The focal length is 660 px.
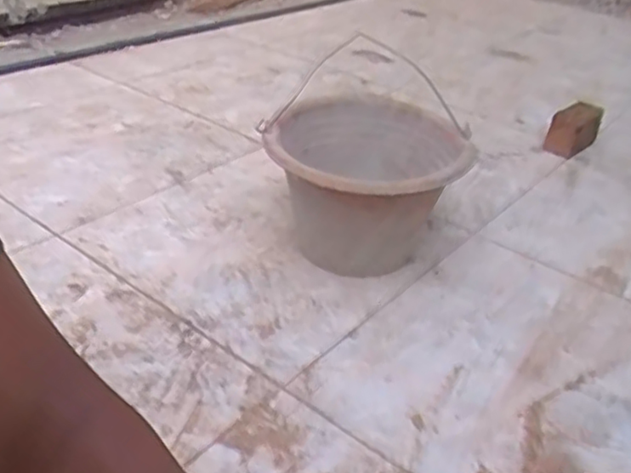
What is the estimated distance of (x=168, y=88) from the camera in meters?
1.37

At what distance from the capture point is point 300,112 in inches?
33.81

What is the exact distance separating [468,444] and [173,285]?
387mm

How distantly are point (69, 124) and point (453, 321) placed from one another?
31.60 inches

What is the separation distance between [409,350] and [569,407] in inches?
6.69

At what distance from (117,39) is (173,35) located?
158 millimetres

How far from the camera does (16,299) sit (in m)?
0.22

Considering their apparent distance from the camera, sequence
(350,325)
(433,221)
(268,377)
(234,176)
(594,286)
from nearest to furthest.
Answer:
(268,377) < (350,325) < (594,286) < (433,221) < (234,176)

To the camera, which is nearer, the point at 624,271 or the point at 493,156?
the point at 624,271

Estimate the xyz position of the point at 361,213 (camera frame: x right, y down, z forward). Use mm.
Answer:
(49, -24, 691)

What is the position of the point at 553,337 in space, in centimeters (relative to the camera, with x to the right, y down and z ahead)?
(26.8, 11.3, 73.8)

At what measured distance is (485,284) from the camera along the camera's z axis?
0.82m

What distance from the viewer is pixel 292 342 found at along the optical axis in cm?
70.9

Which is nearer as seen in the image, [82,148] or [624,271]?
[624,271]

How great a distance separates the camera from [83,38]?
5.417ft

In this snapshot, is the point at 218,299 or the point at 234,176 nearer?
the point at 218,299

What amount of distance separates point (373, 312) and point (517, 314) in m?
0.17

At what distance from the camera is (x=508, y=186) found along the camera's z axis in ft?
3.47

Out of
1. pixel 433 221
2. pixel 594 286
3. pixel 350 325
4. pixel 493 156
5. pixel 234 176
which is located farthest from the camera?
pixel 493 156

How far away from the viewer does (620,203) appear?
1.07 meters

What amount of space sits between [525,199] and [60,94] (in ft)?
2.97

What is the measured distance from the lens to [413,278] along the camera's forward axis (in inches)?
33.38

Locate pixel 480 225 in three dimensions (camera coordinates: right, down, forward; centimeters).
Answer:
(24.4, -1.7, 96.7)
